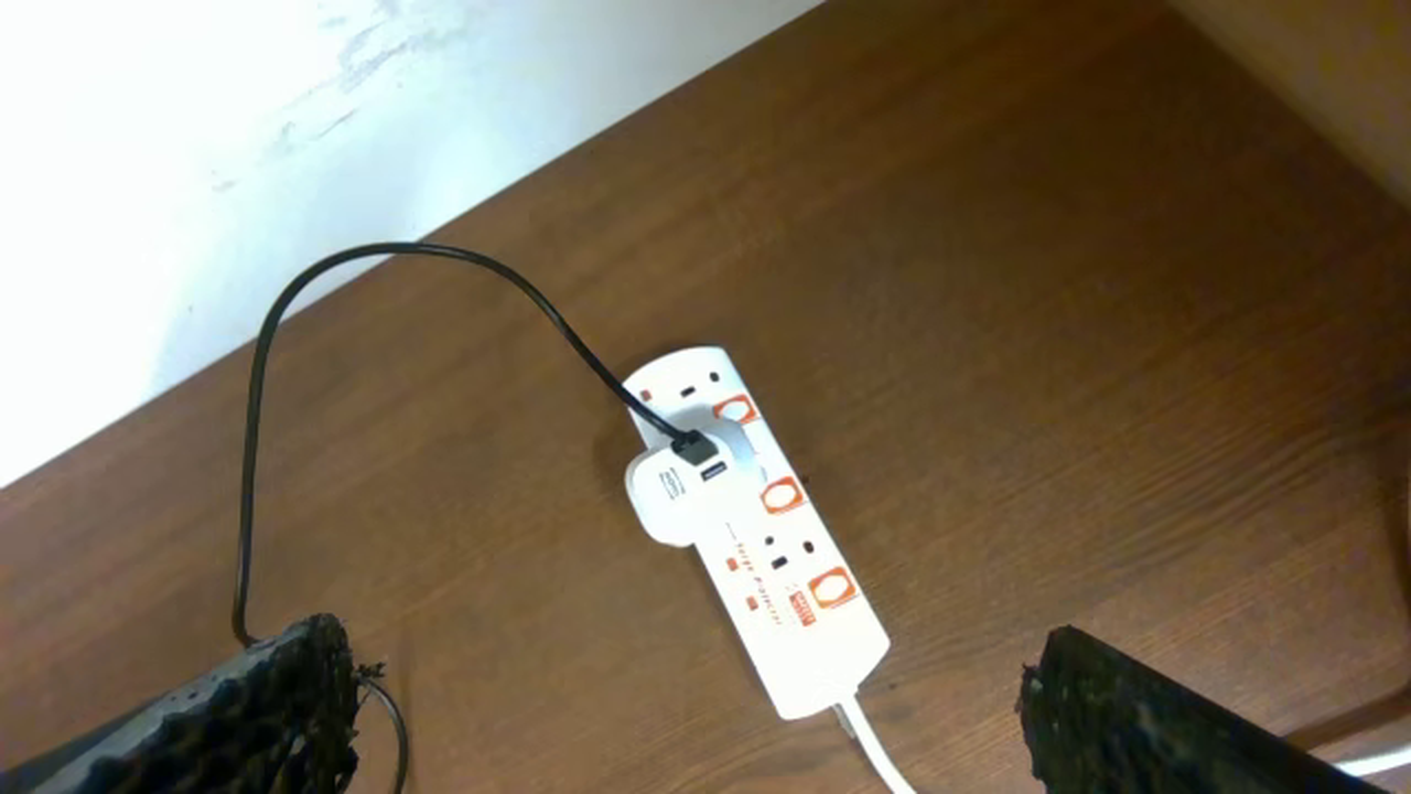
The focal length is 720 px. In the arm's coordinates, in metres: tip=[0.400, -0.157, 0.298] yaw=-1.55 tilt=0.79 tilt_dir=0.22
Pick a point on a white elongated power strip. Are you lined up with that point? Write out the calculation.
White elongated power strip: at (816, 640)
Where the gripper would land if it went straight down: (811, 653)
Gap right in the image ≈ 0.002 m
Gap up in the image ≈ 0.006 m
Image right, in the arm's axes = (cos(yaw), sin(yaw)) = (cos(-1.55), sin(-1.55)) = (0.021, -1.000)
Image up, in the arm's axes = (-sin(yaw), cos(yaw)) = (1.000, 0.021)
Move = gap right * image right + gap up * image up = 0.002 * (0.021, -1.000) + 0.006 * (1.000, 0.021) = (0.006, -0.002) m
Target = tip + move = (0.400, -0.157) + (0.006, -0.002) = (0.406, -0.159) m
Distance to move = sqrt(0.006^2 + (-0.002)^2) = 0.006 m
Lined up (within 0.02 m)? 0.006 < 0.02, so yes
